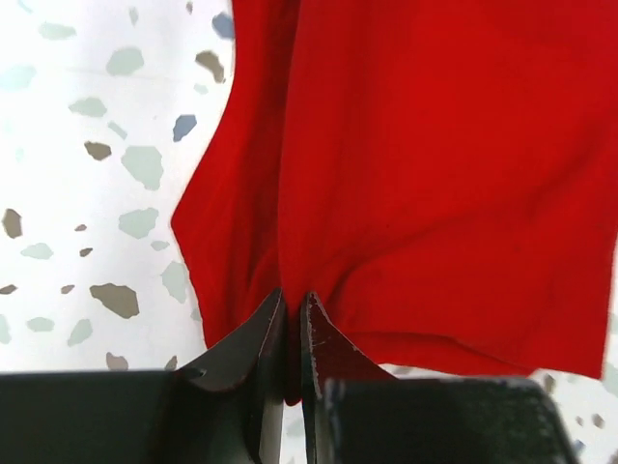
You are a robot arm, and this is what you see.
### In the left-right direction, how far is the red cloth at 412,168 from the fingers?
right by 0.057 m

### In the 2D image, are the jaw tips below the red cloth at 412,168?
yes

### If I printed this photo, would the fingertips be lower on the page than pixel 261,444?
no

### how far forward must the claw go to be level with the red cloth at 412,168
0.069 m

